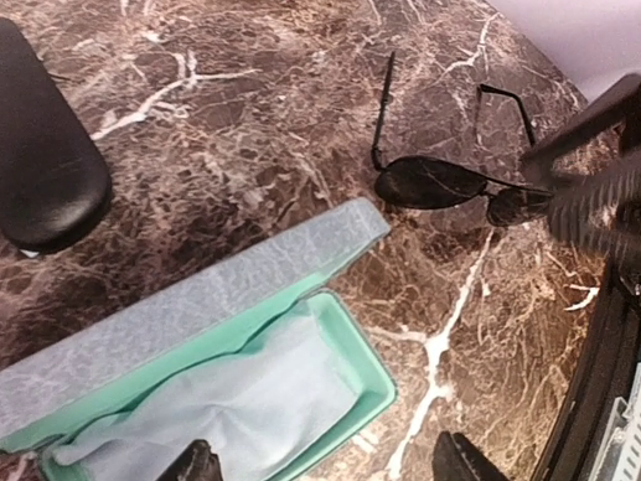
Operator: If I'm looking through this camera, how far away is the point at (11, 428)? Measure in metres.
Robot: Approx. 0.082 metres
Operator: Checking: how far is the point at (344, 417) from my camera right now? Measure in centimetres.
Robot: Approx. 19.1 centimetres
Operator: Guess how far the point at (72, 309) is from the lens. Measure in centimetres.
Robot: Approx. 17.3 centimetres
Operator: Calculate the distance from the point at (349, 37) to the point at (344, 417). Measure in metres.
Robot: Approx. 0.273 metres
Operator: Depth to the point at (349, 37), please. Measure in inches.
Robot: Approx. 12.3 inches
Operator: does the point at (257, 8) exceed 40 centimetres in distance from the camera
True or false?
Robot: False
